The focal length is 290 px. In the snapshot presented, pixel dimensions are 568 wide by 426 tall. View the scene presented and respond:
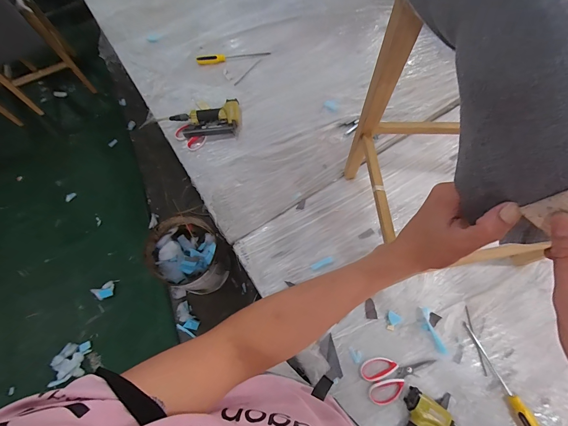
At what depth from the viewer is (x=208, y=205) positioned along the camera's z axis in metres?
0.93

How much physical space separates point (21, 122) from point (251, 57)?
189.6cm

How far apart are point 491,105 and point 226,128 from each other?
35.21 inches

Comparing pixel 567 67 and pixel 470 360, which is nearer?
pixel 567 67

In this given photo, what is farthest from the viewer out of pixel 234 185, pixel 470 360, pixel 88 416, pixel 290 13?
pixel 290 13

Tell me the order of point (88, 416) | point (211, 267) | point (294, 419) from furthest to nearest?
1. point (211, 267)
2. point (294, 419)
3. point (88, 416)

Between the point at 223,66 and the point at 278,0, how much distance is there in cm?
48.0

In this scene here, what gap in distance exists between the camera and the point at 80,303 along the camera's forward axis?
1.42m

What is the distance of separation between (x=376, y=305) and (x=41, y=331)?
1548mm

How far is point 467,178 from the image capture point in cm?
27.0

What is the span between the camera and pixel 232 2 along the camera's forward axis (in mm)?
1371

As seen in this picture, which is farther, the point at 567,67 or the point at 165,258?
the point at 165,258

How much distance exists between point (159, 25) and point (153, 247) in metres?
0.97

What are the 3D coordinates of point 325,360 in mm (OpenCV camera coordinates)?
(107, 377, 745)

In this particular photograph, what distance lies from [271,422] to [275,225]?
610 mm

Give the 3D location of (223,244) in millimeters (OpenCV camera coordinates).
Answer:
(-248, 130, 1180)

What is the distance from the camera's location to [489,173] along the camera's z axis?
251 mm

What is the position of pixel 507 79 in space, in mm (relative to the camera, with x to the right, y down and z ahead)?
(179, -107, 232)

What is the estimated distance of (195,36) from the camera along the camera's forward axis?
123.9 centimetres

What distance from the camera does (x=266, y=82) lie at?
1133 mm

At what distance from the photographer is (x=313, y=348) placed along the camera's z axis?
0.75m

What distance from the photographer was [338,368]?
0.73m

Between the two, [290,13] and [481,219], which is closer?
[481,219]
